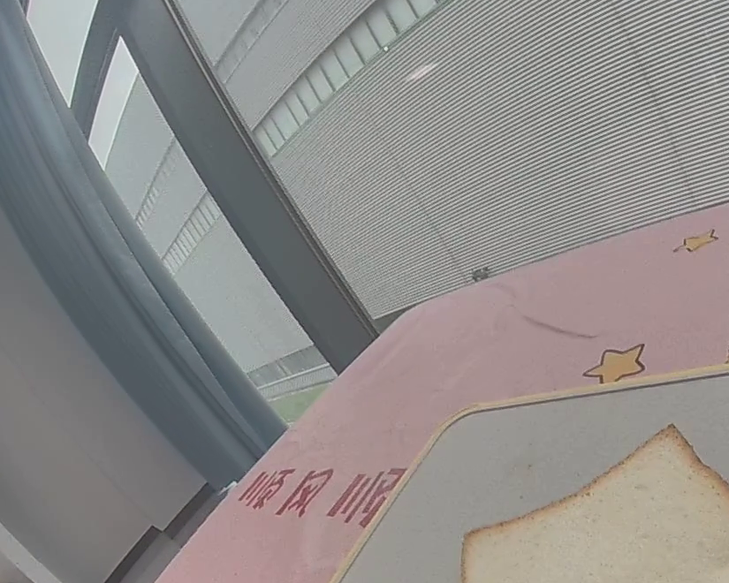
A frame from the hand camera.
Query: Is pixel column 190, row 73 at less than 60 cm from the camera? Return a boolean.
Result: false
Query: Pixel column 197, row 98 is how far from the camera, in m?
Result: 1.366 m
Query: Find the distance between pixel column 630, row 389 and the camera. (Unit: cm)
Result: 19.3 cm
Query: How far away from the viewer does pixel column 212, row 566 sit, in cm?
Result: 33.7 cm
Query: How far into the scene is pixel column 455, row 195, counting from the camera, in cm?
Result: 106.5 cm
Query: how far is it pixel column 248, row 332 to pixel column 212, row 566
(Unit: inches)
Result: 67.1 in
